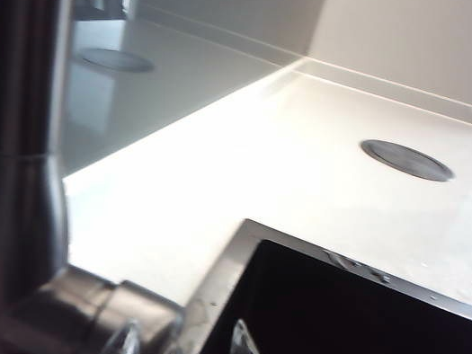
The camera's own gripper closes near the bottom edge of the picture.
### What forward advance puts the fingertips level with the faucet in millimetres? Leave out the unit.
46

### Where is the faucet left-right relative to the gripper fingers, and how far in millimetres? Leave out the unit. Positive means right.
-62

